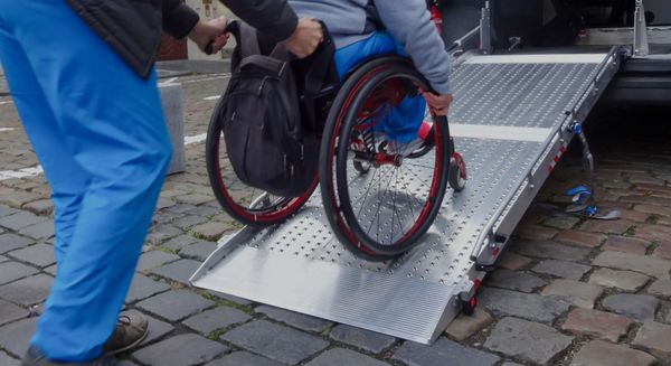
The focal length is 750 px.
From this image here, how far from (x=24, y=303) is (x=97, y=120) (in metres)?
1.25

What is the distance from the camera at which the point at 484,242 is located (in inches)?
112

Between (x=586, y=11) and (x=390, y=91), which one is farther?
(x=586, y=11)

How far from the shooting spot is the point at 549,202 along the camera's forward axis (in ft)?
13.7

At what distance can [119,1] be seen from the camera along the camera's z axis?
6.72 ft

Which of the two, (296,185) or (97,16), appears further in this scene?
(296,185)

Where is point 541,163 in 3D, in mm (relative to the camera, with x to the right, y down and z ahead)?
(940, -87, 3408)

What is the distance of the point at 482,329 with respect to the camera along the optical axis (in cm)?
266

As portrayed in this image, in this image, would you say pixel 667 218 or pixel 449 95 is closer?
pixel 449 95

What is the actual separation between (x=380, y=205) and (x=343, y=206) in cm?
85

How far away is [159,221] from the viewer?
409cm

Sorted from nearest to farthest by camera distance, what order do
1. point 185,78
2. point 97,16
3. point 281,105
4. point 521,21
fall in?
point 97,16 → point 281,105 → point 521,21 → point 185,78

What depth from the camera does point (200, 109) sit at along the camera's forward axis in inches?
344

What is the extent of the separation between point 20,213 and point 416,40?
272 cm

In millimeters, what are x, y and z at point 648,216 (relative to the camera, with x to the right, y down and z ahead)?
(1620, 174, 3879)

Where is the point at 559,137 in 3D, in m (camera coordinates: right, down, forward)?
(1.10, -0.22, 3.66)

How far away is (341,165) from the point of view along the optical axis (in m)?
2.50

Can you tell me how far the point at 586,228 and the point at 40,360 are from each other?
104 inches

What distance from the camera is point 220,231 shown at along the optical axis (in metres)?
3.86

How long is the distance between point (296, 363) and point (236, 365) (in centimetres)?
20

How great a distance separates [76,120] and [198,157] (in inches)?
148

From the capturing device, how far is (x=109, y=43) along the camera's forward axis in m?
2.05

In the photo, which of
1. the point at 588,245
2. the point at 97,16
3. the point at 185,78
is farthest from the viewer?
the point at 185,78
